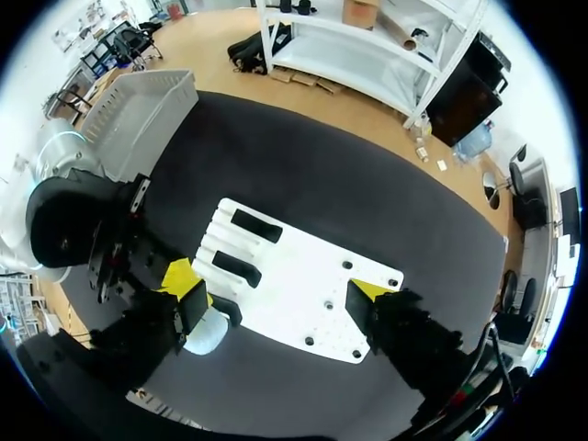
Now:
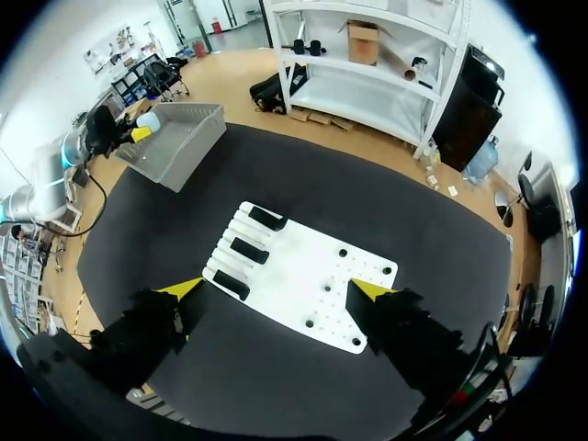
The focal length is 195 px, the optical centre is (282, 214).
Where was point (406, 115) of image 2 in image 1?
[398, 82]
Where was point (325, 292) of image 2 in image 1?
[327, 310]
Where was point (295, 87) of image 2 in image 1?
[278, 46]
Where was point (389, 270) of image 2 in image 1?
[395, 282]
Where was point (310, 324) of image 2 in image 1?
[311, 342]
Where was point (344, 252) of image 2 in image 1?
[348, 264]
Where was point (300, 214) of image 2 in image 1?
[294, 214]
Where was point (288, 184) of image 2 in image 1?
[279, 173]
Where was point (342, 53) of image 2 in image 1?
[334, 14]
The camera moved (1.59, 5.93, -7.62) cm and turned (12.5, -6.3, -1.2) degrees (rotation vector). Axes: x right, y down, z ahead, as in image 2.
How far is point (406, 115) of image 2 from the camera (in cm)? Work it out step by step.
Match in image 1: (398, 82)
Lens distortion: too large to triangulate
Depth by eye ≈ 115.8 cm
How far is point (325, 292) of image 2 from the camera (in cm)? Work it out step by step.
Match in image 1: (327, 310)
Lens distortion: too large to triangulate
Depth by eye ≈ 27.4 cm
